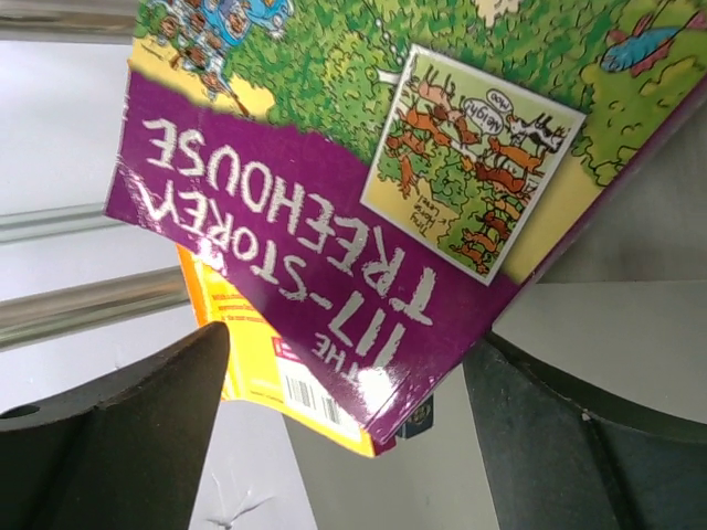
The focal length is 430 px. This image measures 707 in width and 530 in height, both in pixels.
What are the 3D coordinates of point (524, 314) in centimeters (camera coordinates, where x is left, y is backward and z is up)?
(-8.8, -22.4, -2.4)

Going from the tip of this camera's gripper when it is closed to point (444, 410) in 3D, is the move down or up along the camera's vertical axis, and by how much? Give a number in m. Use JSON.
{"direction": "down", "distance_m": 0.078}

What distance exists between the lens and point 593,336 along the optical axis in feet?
0.636

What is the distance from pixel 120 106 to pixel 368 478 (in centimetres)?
45.1

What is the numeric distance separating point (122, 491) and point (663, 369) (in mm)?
191

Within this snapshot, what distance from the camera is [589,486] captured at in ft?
0.219

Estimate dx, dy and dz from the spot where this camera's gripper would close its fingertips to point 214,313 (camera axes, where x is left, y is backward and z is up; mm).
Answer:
(54, -30, 2)

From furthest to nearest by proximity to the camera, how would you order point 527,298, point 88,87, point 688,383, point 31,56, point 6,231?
point 6,231, point 88,87, point 31,56, point 527,298, point 688,383

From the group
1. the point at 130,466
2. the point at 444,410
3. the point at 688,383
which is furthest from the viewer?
the point at 444,410

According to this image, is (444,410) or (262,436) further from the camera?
(262,436)

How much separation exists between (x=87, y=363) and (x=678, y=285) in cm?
64.4

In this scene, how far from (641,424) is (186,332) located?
0.647 metres

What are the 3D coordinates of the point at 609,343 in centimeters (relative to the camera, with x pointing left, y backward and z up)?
(-11.2, -18.8, -3.3)

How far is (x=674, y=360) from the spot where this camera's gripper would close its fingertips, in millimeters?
132

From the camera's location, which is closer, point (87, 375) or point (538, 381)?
point (538, 381)

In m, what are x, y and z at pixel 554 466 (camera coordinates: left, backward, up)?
(-0.037, -0.078, -0.036)

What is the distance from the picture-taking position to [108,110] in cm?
43.3

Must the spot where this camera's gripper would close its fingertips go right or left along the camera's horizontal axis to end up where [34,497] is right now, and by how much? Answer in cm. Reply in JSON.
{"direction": "left", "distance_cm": 3.9}

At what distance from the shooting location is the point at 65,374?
0.560 meters

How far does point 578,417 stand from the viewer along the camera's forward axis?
0.234ft

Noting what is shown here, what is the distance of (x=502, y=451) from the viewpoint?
0.104 meters

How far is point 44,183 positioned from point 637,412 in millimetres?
633

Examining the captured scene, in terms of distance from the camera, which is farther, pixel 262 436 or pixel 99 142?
pixel 262 436

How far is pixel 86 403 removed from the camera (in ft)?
0.255

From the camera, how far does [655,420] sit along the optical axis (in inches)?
2.69

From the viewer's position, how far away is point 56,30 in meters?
0.326
